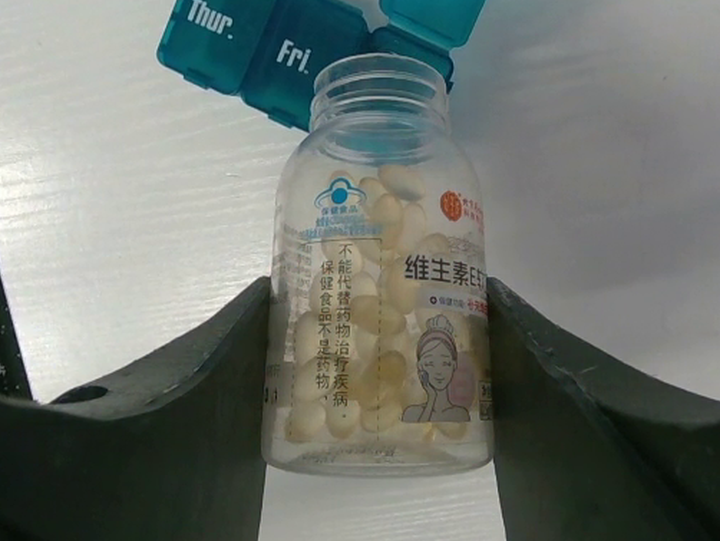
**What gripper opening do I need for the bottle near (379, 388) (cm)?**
4.7 cm.

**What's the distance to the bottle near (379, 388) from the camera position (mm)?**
105 mm.

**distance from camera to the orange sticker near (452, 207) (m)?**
0.122 m.

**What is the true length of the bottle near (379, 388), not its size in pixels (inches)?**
3.6 in.

